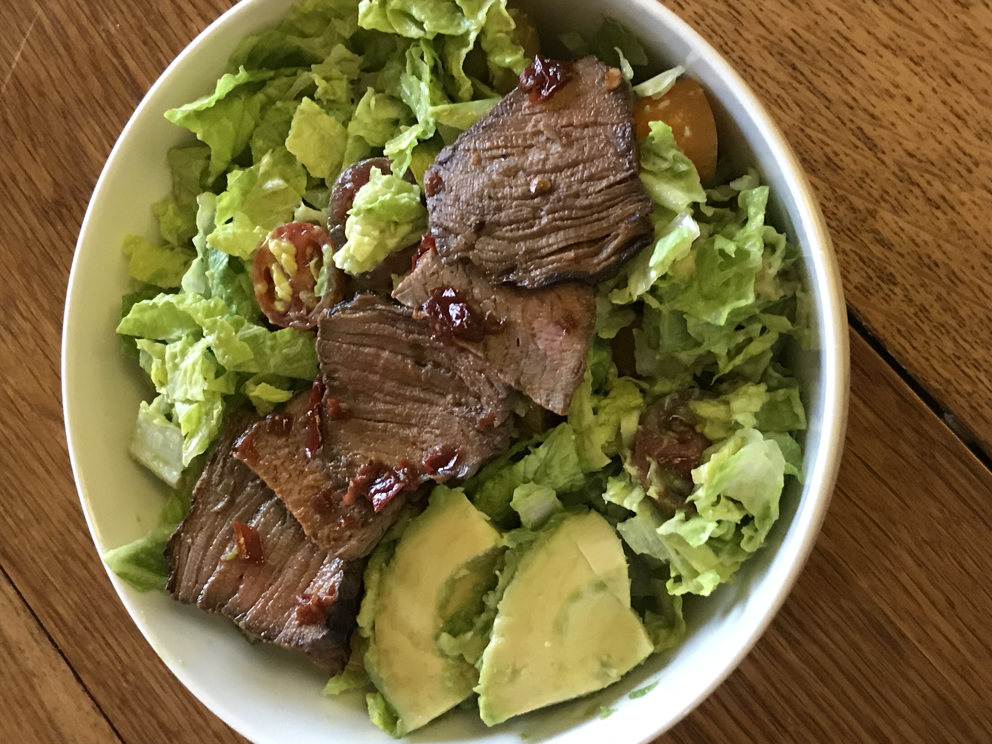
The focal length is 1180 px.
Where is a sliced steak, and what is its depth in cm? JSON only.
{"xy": [378, 426], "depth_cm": 27.3}
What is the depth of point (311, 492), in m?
0.275
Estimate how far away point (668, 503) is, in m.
0.252
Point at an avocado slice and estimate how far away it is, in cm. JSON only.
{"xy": [426, 611], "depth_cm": 26.5}
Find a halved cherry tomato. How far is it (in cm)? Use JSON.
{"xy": [295, 275], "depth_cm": 27.6}
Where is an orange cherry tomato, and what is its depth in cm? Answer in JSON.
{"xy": [684, 122], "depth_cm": 24.4}
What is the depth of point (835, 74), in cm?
25.5
